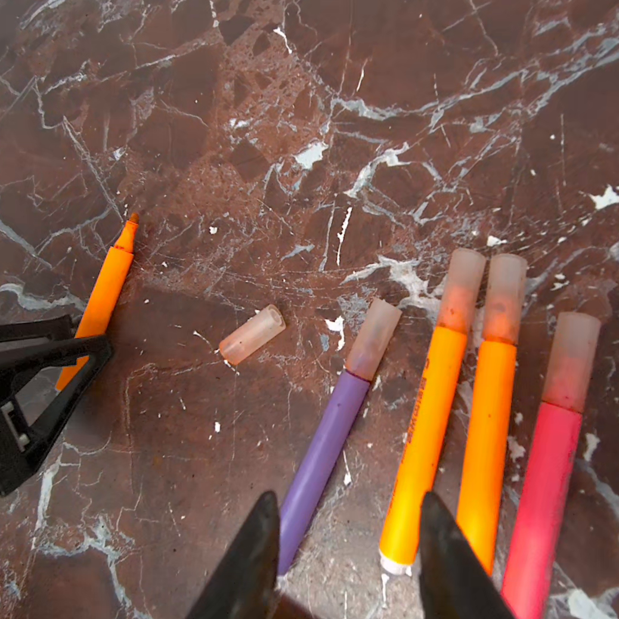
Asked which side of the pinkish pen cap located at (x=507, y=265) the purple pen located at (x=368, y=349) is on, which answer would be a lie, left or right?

right

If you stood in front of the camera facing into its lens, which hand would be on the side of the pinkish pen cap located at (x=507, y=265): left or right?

left

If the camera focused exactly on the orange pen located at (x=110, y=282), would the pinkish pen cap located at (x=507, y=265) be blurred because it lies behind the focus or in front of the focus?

in front of the focus

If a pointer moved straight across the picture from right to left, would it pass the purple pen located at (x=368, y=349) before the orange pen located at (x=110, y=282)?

yes

